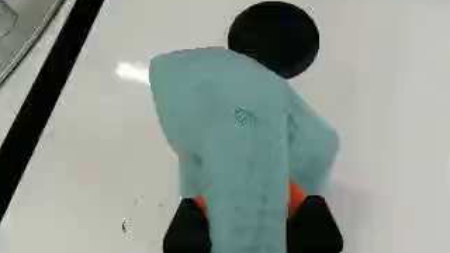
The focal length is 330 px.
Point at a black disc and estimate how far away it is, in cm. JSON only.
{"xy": [273, 33], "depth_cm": 33.1}
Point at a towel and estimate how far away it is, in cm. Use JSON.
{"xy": [245, 137], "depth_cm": 12.3}
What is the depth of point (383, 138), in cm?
29.5
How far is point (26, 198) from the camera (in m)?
0.29
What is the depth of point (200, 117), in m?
0.13
